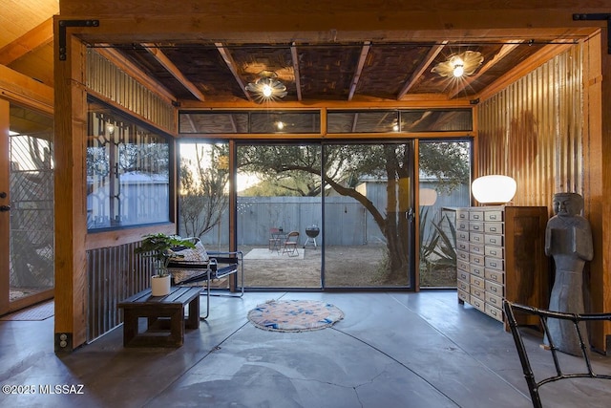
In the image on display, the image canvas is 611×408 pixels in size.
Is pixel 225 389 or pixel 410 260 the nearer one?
pixel 225 389

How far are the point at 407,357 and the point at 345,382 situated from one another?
615mm

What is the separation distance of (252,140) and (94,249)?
2328 mm

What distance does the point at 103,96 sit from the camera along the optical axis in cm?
284

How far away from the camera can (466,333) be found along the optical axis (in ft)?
9.27

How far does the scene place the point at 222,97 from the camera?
4.25 m

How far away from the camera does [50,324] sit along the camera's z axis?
9.84ft

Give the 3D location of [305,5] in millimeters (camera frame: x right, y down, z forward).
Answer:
(-4, -1622, 2488)

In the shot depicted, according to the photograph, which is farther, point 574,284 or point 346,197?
point 346,197

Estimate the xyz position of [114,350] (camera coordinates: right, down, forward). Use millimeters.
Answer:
(-1561, 1191, 2484)

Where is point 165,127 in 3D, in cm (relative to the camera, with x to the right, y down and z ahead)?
(-184, -100, 400)

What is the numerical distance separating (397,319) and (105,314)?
9.28 feet

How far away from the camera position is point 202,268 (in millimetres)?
3389

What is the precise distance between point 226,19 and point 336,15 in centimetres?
89

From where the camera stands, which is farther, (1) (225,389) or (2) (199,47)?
(2) (199,47)

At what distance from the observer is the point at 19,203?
3.58 meters

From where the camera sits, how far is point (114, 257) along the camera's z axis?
2.92 m

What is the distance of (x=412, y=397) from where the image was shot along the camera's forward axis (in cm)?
184

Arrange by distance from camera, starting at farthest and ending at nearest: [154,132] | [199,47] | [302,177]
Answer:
[302,177]
[154,132]
[199,47]

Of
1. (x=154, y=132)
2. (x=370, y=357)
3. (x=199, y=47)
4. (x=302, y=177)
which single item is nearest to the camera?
(x=370, y=357)

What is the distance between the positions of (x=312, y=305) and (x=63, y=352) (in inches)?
91.7

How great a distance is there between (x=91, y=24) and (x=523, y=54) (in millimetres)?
3992

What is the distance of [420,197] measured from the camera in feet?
14.2
